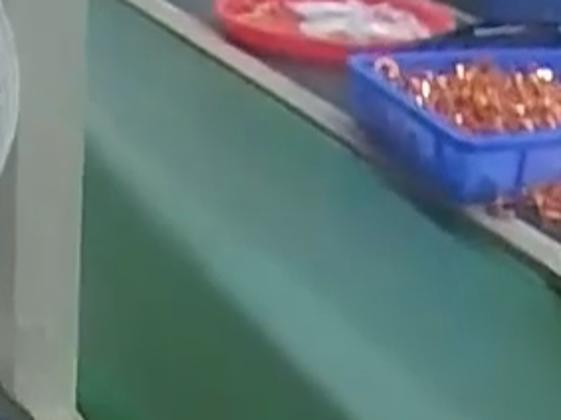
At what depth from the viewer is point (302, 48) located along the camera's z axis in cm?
142.0

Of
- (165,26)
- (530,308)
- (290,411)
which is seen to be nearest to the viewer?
(290,411)

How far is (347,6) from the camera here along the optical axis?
5.062ft

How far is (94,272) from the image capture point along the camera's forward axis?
0.847 m

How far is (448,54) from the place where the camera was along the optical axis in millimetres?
1261

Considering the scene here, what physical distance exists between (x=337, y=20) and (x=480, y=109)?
406 millimetres

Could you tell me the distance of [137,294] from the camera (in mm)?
825

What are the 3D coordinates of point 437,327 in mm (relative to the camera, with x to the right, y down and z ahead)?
(116, 88, 928)

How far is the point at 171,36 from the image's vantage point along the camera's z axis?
1.482m

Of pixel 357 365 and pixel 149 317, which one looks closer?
pixel 149 317

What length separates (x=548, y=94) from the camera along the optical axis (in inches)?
47.45

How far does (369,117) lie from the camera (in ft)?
3.929

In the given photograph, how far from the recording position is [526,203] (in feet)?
3.404

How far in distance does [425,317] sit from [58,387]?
0.325 m

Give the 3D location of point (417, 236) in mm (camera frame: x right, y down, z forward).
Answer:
(107, 21, 971)

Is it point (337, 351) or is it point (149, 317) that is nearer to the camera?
point (149, 317)

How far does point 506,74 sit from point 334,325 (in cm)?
33.7

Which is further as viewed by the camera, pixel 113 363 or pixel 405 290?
pixel 405 290

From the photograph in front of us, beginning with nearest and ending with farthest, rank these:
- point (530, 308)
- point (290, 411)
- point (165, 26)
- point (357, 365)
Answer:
point (290, 411) < point (530, 308) < point (357, 365) < point (165, 26)

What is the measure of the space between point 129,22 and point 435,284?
76.4 centimetres

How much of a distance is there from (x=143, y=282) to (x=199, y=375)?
0.273ft

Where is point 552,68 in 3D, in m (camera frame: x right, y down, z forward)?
(0.271, -0.142, 1.248)

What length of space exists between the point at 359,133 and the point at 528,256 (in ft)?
0.915
